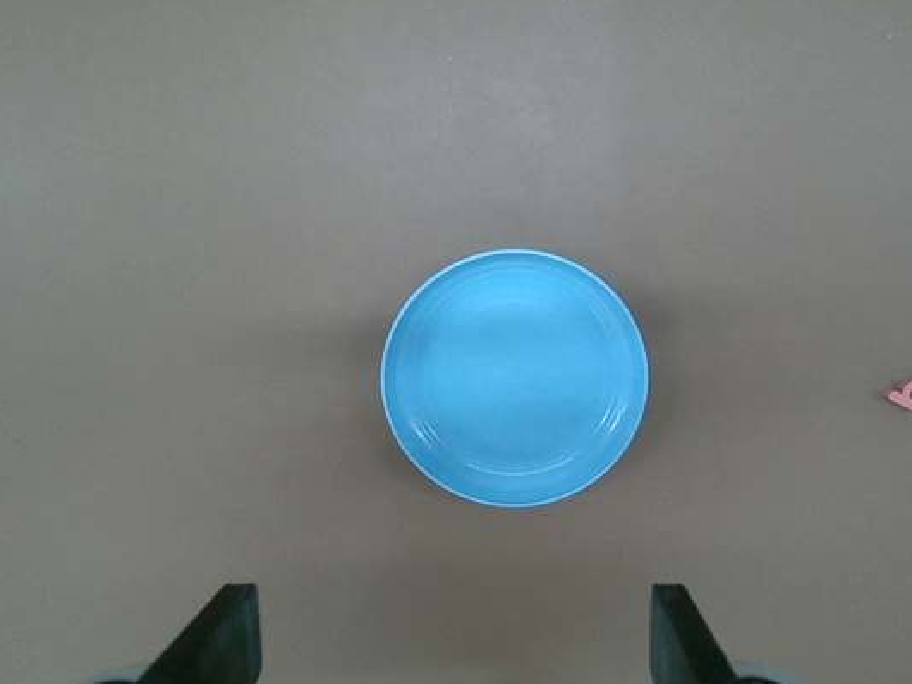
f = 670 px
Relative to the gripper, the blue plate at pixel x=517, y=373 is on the right.
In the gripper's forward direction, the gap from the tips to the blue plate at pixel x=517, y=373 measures 35 cm.
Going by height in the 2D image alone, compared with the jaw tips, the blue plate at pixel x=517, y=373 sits higher.
